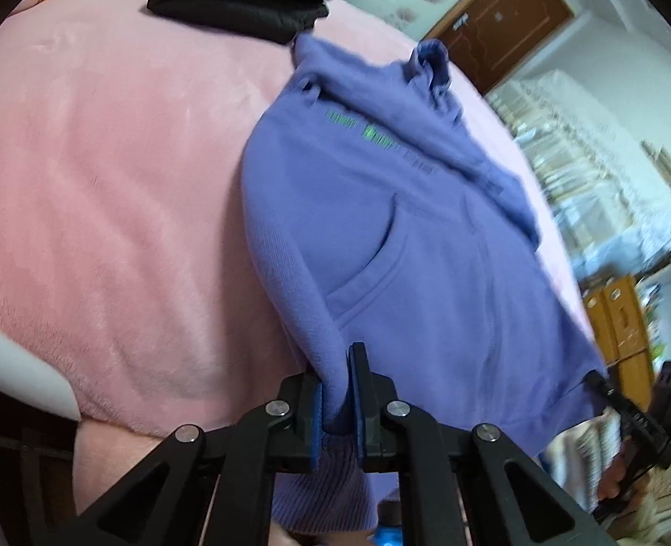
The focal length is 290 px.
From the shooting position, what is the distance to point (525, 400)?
0.249 meters

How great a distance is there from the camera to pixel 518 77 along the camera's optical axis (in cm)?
202.8

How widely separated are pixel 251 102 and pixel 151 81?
3.73 inches

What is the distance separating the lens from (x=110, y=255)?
120 millimetres

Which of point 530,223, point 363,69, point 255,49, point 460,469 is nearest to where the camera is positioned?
point 460,469

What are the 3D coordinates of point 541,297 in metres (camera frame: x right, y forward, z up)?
(0.291, 0.336, -0.033)

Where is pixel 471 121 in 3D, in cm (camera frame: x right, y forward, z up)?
(33.8, 59.7, 37.5)

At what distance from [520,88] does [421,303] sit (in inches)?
85.58

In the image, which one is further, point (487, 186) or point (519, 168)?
point (519, 168)

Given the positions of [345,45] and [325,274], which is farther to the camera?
[345,45]

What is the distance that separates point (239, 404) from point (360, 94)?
31.6 centimetres

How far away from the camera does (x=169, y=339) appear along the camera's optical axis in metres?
0.127

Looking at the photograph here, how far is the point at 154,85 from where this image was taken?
0.161 meters

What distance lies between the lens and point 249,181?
164mm

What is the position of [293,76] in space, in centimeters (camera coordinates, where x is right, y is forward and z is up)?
(-4.3, 25.3, 20.5)

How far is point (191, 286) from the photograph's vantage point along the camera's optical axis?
14.0 centimetres

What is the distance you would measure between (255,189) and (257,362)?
0.098m

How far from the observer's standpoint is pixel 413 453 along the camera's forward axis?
0.189 ft

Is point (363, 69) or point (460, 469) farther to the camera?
point (363, 69)

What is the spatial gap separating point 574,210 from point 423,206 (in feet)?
4.182

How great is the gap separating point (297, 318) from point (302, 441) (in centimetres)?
5.3

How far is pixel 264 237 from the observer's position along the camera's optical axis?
0.447 feet

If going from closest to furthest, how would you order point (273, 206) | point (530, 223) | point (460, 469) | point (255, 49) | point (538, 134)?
point (460, 469)
point (273, 206)
point (255, 49)
point (530, 223)
point (538, 134)
